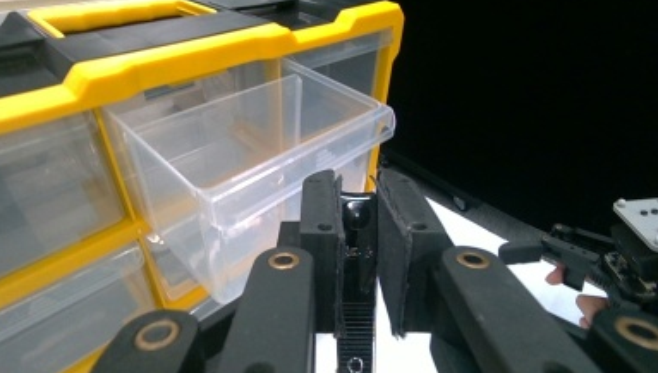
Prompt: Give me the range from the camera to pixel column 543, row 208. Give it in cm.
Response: 134.4 cm

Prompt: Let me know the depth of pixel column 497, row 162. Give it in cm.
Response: 136.8 cm

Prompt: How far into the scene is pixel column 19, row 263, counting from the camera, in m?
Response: 0.195 m

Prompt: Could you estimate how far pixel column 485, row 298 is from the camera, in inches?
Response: 2.4 in

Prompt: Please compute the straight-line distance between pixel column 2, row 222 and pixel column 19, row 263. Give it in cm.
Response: 2.9 cm

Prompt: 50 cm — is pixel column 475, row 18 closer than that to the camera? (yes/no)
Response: no

